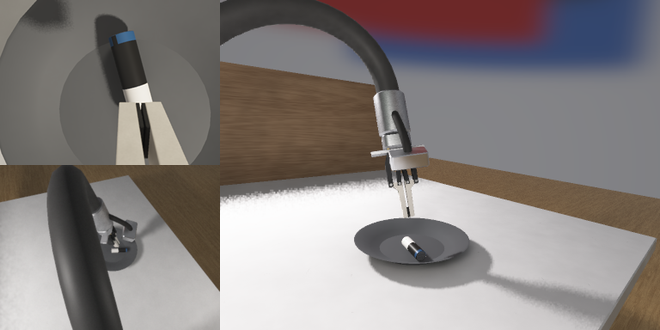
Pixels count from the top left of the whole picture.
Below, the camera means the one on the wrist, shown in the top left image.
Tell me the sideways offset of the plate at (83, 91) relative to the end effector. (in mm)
left by 37 millimeters
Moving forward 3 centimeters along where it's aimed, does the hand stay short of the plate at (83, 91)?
yes
